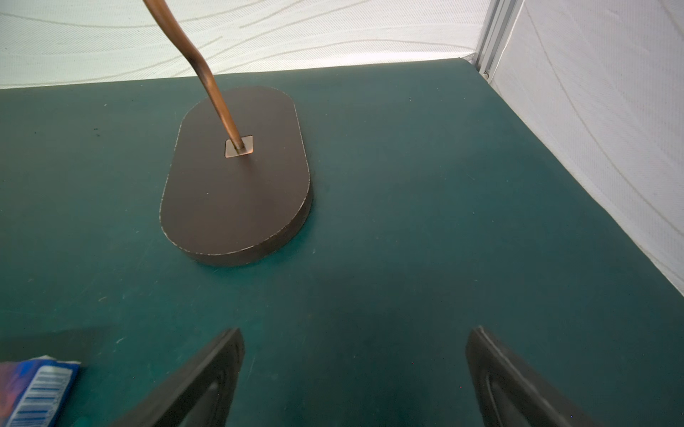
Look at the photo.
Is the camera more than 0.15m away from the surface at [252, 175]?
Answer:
yes
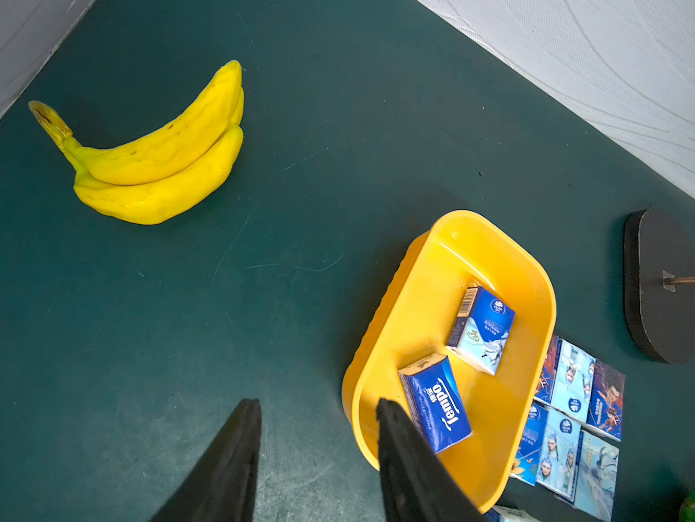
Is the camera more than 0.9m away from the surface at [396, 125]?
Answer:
no
